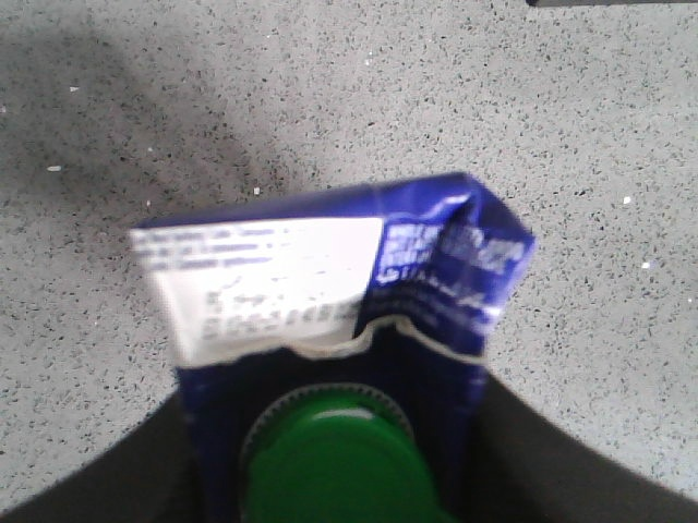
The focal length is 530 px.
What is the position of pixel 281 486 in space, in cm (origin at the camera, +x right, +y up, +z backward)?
(-1.1, -3.9, -8.3)

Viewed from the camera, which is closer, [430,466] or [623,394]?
[430,466]

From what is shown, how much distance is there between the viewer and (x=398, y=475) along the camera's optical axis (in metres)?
0.086

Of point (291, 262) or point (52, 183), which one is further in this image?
point (52, 183)

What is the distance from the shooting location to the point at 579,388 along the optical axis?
293 mm

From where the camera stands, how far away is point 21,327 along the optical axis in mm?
277

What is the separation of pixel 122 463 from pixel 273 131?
24.2 cm

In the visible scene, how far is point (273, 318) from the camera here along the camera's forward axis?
3.53 inches

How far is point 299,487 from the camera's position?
0.084 meters

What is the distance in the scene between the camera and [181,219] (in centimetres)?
8.5

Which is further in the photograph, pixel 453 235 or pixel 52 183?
pixel 52 183

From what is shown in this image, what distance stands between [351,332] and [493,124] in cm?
24.3

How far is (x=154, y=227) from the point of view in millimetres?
83

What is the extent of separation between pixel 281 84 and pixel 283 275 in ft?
0.768

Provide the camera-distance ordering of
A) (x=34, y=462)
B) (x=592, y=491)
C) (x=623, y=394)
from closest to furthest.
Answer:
1. (x=592, y=491)
2. (x=34, y=462)
3. (x=623, y=394)

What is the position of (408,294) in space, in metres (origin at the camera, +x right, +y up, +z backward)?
(0.011, -0.010, -0.096)

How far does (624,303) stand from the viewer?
0.300 meters

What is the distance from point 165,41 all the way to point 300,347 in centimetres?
26.3

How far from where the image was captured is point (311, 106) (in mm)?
302

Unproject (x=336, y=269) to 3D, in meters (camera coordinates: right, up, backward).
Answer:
(-0.002, -0.006, -0.091)

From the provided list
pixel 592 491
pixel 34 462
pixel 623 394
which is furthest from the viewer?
pixel 623 394

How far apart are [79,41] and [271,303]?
0.901 feet

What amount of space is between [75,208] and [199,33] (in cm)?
11.7
